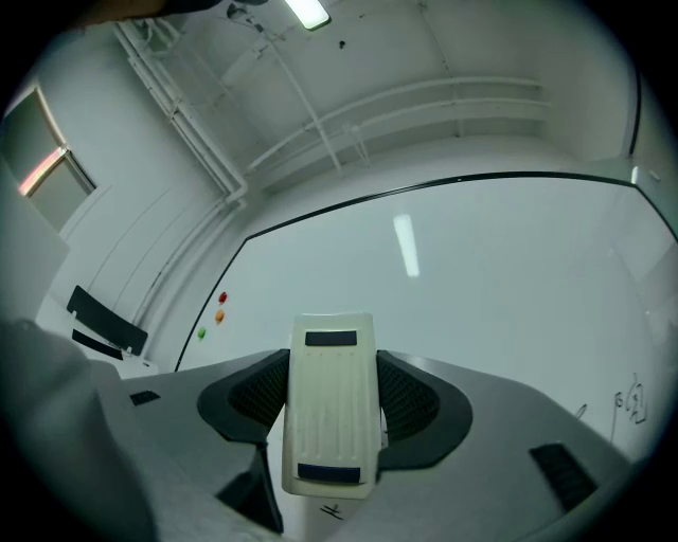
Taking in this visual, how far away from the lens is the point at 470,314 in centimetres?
12.0

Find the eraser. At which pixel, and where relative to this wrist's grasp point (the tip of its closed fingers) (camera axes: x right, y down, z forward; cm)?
(329, 413), offset (0.3, 2.0, -3.9)

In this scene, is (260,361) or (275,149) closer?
(260,361)

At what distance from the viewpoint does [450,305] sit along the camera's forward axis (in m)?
0.134

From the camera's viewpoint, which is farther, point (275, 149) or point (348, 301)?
point (275, 149)

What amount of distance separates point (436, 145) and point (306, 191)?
1484mm

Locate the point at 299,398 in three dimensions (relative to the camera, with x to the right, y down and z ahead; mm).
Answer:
(-21, 68, 72)

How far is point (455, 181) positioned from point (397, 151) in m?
1.685

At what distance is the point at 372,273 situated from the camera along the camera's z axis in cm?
20.0

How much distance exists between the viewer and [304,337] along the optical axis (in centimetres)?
9.5

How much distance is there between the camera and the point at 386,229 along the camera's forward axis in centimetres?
23.7

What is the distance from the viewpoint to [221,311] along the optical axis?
31.5cm

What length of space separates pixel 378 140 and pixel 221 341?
2.155 m

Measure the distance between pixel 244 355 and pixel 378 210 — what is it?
13.17 inches

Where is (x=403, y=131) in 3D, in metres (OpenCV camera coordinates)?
(0.713, -1.533, 1.334)

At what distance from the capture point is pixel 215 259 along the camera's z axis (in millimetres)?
1629

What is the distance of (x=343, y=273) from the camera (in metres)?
0.223

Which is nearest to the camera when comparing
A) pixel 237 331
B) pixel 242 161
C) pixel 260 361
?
pixel 260 361
